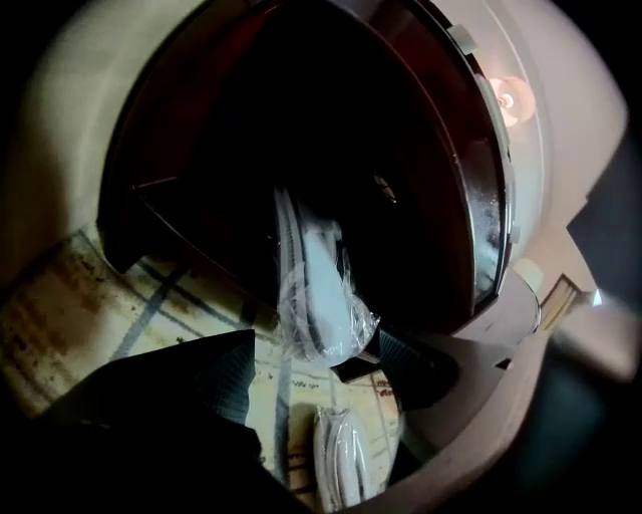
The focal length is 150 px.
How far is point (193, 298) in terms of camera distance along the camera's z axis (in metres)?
0.168

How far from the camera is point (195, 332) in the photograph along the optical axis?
144 mm

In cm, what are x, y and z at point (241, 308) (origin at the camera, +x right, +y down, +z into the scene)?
(-12.3, 9.0, 22.2)

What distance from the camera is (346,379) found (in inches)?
11.10

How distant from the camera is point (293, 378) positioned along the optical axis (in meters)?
0.207

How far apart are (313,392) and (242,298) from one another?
0.209 meters

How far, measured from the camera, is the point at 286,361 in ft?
0.726

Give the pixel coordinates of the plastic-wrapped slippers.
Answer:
(318, 286)

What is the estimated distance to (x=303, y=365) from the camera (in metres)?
0.241

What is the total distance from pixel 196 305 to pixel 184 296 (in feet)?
0.066

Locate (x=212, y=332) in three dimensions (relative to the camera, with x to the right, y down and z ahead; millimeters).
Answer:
(-138, 105, 162)

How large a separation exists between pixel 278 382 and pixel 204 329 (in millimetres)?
133

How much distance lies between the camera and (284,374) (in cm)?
20.1

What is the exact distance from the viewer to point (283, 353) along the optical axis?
0.748 ft
